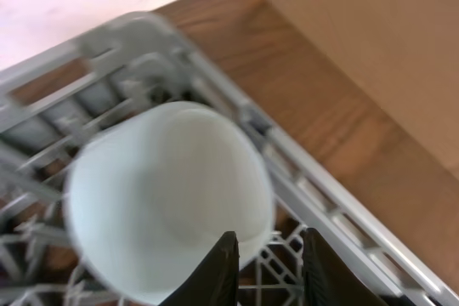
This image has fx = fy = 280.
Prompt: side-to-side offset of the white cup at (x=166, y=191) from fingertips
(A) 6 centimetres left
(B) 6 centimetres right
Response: A

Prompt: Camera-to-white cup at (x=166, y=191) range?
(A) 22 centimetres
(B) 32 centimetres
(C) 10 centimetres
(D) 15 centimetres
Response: D

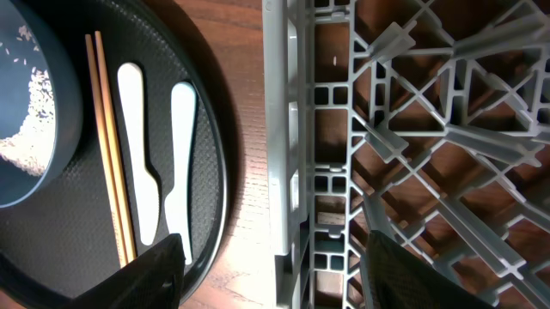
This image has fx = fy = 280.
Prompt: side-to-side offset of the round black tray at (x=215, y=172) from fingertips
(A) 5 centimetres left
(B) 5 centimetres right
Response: A

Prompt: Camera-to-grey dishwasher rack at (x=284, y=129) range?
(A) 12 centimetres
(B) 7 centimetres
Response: A

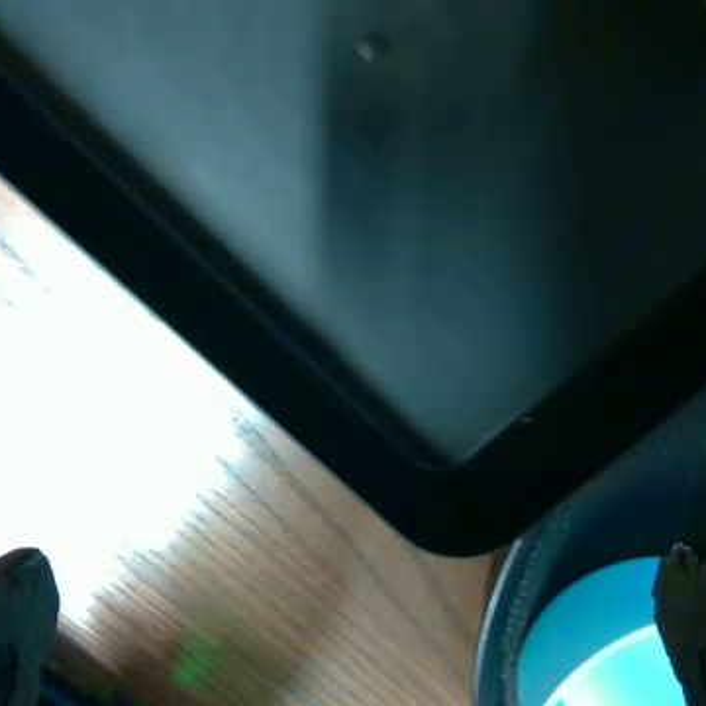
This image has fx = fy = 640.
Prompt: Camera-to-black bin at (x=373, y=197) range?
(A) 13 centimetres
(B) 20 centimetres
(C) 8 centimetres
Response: B

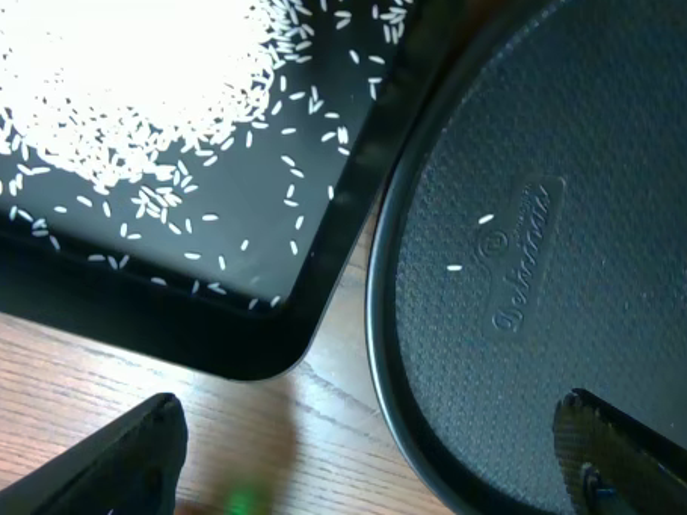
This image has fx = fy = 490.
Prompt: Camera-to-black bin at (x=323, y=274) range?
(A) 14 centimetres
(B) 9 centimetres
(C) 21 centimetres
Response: C

